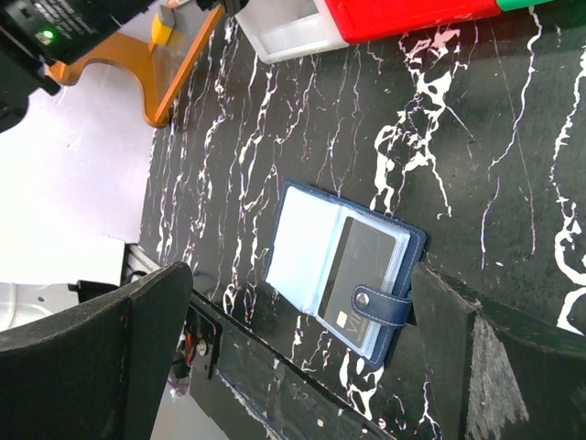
Input: Is the dark card located at [354, 268] within 10 inches of the gripper's fingertips, taking the shortest straight path? Reply YES or NO.
Output: YES
Input: is the holder located at [301, 248] within 6 inches of the gripper fingertips, measured straight-line? Reply YES or NO.
Output: NO
